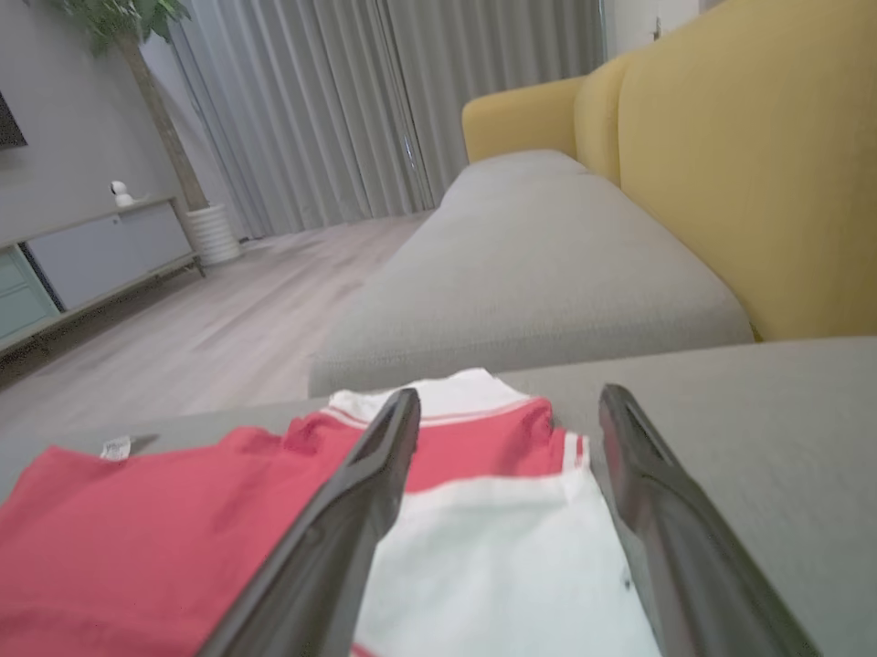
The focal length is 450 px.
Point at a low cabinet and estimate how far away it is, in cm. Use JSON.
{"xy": [56, 265], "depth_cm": 183.5}
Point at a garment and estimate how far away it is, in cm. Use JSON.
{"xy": [145, 528], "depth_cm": 24.9}
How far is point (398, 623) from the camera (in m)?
0.172
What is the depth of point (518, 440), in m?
0.259
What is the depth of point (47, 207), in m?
2.129
